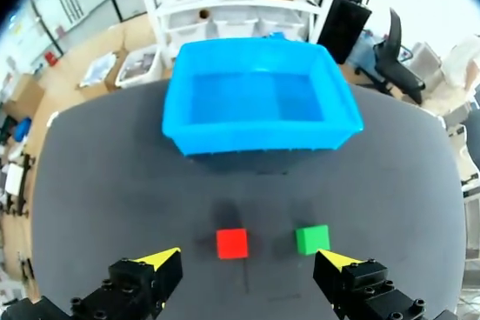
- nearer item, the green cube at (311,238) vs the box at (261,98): green cube
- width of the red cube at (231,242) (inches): 1.3
